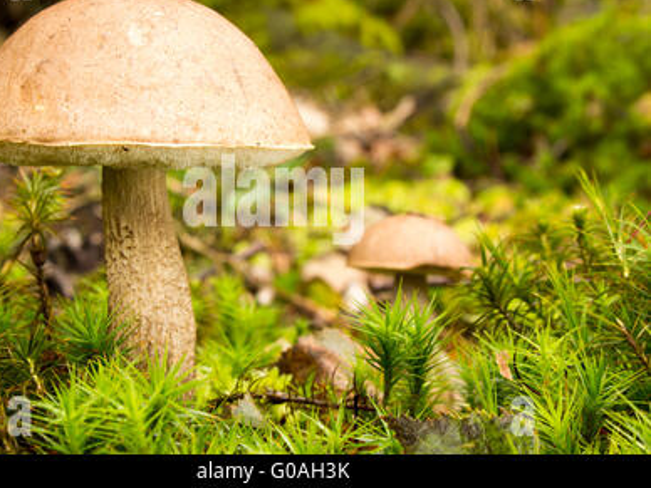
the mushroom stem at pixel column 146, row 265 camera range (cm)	17.6
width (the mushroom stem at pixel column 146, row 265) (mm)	18
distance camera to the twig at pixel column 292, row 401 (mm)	148
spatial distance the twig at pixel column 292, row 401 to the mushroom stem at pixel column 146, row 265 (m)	0.051
